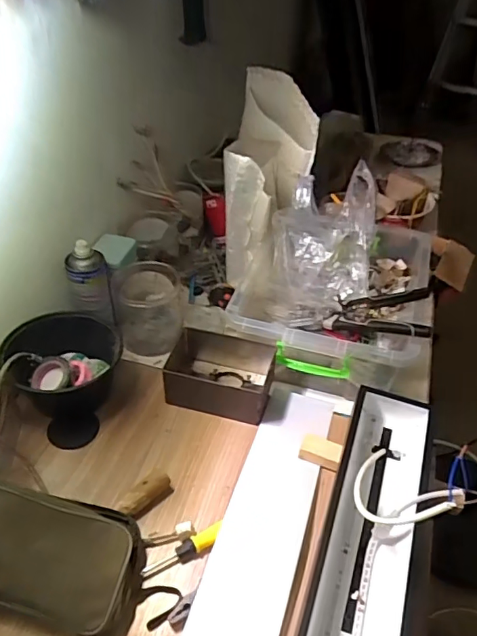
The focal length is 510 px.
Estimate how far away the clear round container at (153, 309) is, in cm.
87.3
